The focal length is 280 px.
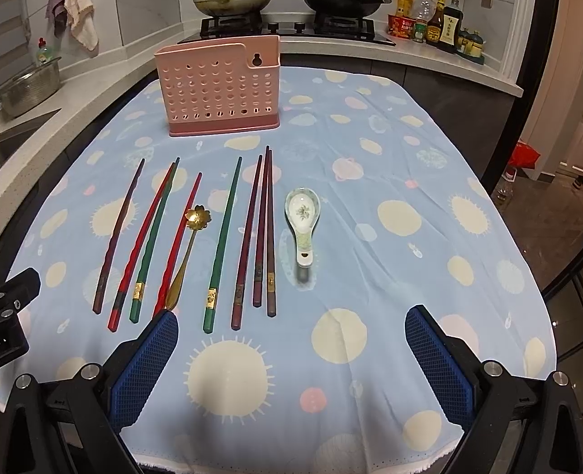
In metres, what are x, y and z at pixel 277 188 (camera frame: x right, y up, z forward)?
(-0.016, 0.057, 0.325)

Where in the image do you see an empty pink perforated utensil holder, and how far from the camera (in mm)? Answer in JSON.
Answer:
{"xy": [221, 87], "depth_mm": 356}

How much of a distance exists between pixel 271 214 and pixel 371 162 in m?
0.167

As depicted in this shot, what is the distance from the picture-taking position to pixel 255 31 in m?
0.811

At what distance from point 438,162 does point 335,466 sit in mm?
406

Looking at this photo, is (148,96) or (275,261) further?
(148,96)

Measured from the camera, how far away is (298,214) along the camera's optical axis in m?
0.295

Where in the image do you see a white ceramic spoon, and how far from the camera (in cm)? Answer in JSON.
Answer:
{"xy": [302, 223], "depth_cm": 28.7}

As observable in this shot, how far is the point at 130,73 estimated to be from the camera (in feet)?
1.799

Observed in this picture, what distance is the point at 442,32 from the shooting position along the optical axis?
837 millimetres

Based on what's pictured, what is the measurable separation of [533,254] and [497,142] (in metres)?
0.837

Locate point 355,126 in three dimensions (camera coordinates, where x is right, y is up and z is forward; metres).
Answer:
(0.106, 0.181, 0.429)

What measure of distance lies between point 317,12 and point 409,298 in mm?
1122

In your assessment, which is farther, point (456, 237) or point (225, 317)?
point (456, 237)

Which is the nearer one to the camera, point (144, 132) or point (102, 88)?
point (144, 132)

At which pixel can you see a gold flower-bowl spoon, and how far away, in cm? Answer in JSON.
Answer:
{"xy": [187, 255], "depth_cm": 26.1}

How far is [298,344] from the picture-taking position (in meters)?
0.207

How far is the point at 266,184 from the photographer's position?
1.065 ft

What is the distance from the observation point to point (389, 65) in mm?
730

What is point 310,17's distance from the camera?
1020 mm
